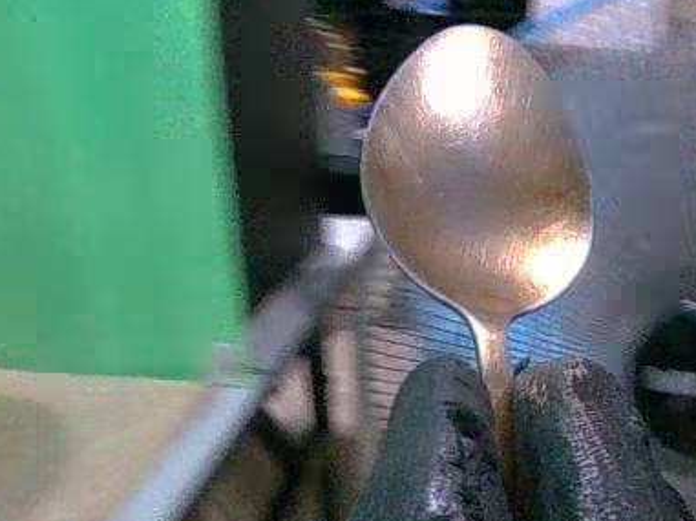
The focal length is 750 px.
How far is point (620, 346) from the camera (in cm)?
43.9
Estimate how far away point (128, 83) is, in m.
0.378
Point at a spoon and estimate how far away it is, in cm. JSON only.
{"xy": [474, 180], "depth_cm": 12.9}
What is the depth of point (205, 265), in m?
0.418
